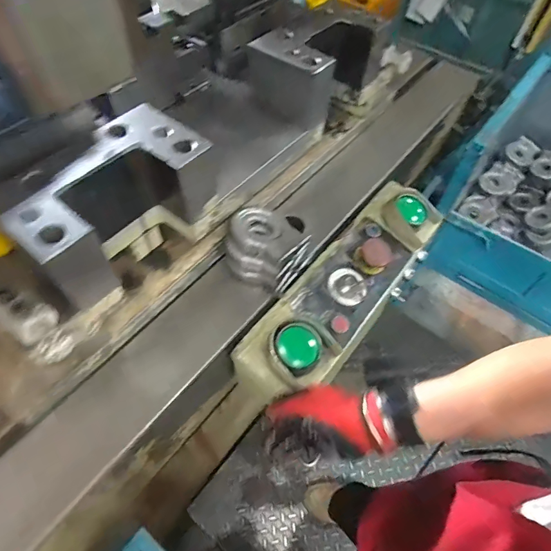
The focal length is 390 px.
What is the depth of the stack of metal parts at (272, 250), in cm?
65.5
